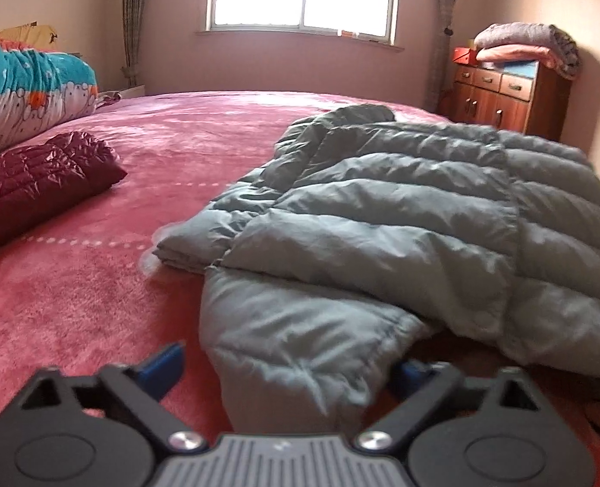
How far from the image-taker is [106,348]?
165 mm

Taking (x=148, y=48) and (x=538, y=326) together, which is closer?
(x=538, y=326)

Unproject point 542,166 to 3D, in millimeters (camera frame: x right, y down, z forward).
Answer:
(185, -64, 190)

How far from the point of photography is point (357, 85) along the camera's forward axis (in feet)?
7.039

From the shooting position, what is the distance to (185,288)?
217 mm

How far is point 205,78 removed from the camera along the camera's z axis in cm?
201.6

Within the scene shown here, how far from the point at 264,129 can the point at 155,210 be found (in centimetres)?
32.3

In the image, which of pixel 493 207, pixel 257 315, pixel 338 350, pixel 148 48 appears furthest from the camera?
pixel 148 48

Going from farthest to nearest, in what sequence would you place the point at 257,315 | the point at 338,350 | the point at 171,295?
the point at 171,295
the point at 257,315
the point at 338,350

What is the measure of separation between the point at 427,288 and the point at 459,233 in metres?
0.044

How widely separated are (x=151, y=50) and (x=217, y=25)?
501 mm

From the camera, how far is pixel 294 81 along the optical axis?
2.103 m

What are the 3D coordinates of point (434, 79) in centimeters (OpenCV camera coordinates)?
(102.3, -126.0, 205.7)

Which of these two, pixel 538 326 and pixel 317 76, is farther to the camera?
pixel 317 76

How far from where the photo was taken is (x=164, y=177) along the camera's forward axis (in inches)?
15.12

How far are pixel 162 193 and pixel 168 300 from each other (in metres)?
0.181

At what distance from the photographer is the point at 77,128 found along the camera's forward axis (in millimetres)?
671

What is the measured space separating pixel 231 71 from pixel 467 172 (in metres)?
2.245

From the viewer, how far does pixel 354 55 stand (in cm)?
203.5

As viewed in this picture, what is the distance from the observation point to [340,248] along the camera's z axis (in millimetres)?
155

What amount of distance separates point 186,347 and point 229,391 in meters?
0.062

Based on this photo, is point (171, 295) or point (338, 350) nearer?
point (338, 350)

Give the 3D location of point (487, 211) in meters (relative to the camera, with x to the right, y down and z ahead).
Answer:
(0.107, -0.020, 0.162)
